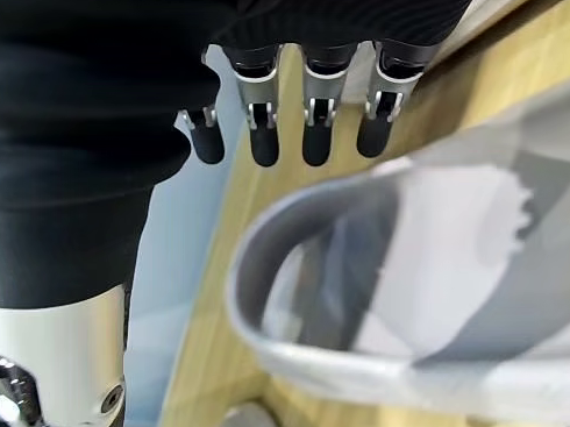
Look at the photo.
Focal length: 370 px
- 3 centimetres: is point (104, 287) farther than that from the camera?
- Yes.
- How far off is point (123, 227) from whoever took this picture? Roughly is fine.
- Its depth is about 7 centimetres.
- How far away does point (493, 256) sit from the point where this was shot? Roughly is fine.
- The depth is 14 centimetres.
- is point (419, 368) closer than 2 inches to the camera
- No.
